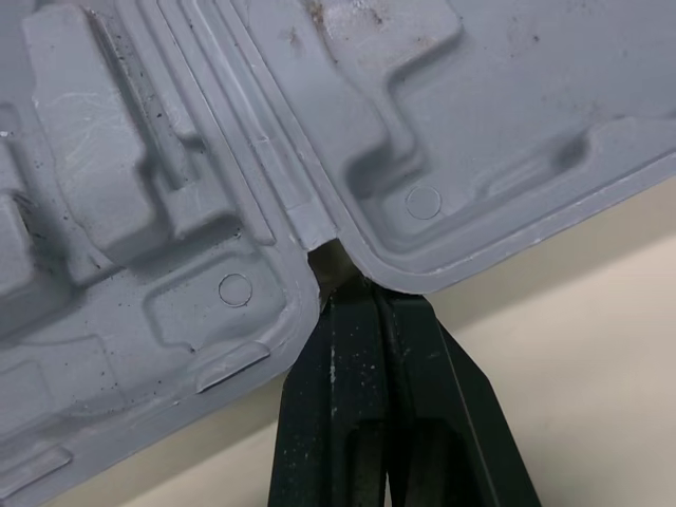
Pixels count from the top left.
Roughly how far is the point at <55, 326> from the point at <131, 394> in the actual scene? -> 2.7 cm.
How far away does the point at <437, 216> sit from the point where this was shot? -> 9.7 cm.
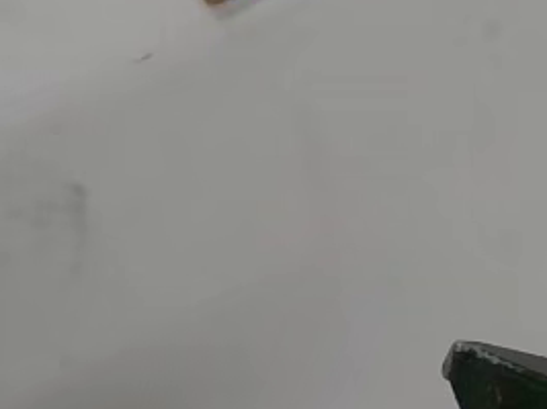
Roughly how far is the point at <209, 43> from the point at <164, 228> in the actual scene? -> 5.9 cm.
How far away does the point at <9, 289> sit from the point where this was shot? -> 20.0 cm.
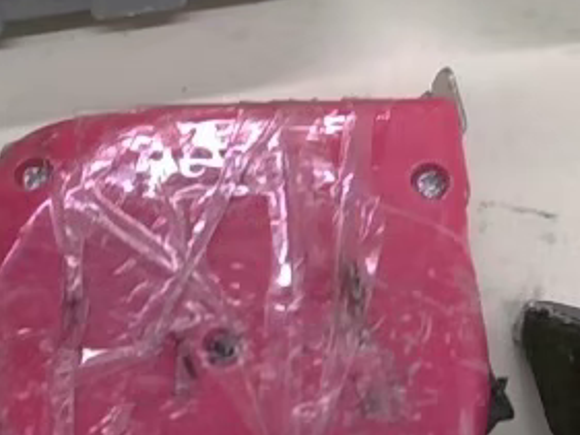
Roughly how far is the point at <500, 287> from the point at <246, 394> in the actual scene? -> 4.5 cm.
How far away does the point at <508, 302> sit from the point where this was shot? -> 11.0 cm.
